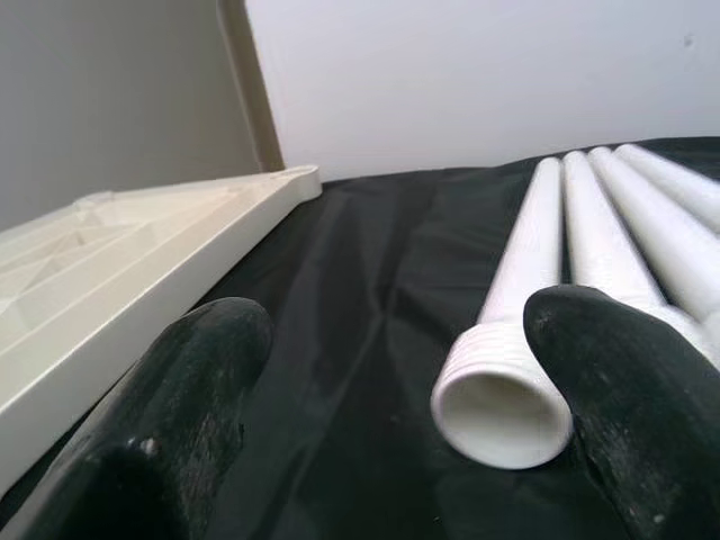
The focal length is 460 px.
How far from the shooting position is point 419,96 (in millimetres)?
609

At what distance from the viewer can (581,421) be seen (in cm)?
8.0

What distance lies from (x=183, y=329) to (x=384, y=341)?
171 millimetres

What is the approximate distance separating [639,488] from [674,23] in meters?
0.63

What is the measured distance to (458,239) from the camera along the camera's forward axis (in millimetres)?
357

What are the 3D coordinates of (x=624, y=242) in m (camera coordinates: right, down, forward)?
(0.136, -0.011, 0.231)

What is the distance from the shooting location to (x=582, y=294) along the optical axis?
8.4 cm

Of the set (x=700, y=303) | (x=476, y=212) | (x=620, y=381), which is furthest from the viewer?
(x=476, y=212)

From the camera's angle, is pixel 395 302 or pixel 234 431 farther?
pixel 395 302

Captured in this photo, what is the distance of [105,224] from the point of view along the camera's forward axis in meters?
0.61

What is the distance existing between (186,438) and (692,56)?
667 millimetres

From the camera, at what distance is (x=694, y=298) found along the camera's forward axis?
0.17 metres

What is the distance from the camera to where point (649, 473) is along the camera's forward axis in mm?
62

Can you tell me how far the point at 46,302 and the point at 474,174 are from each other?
0.45 meters

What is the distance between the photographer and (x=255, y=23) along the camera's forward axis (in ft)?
2.08

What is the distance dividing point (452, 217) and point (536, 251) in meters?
0.17

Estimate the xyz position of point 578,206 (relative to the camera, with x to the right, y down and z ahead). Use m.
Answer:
(0.150, -0.039, 0.310)

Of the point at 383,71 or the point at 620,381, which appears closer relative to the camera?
the point at 620,381

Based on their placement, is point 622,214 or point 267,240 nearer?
point 622,214

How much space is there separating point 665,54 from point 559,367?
0.61 m

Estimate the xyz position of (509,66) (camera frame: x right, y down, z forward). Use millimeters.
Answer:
(189, -248, 570)

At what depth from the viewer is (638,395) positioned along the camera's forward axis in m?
0.06

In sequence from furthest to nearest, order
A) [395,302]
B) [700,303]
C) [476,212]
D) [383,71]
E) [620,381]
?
[383,71], [476,212], [395,302], [700,303], [620,381]
